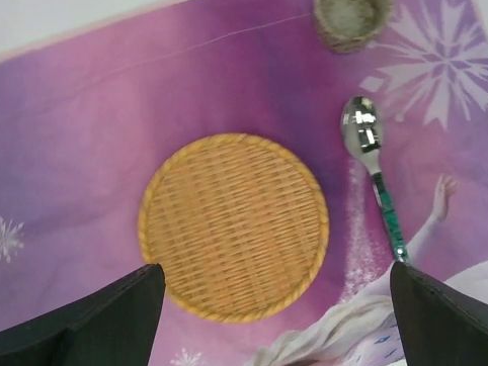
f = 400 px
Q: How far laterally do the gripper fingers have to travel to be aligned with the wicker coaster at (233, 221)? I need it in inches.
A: 1.6 left
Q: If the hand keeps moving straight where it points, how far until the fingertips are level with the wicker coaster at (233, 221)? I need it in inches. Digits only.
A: 6.6
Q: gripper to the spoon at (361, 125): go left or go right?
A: right
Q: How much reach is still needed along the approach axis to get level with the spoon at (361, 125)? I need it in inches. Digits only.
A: 9.3
